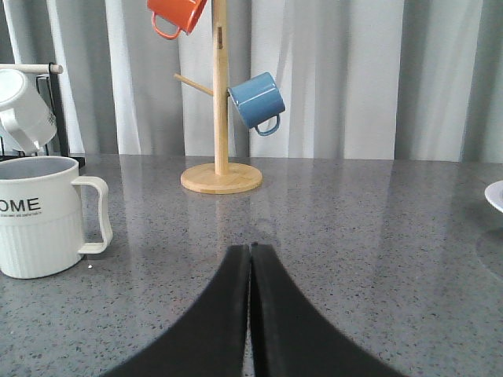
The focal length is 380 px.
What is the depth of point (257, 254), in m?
0.106
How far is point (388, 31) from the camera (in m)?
0.665
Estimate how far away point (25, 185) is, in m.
0.325
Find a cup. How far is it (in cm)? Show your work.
Position in the image: (42, 243)
Opposite edges: (56, 156), (56, 272)
Size in pixels = 272 − 156 = 116 px
Real size ≈ 11.5 cm
Depth = focal length × real size / size in pixels = 380 × 11.5 / 116 = 37.7 cm
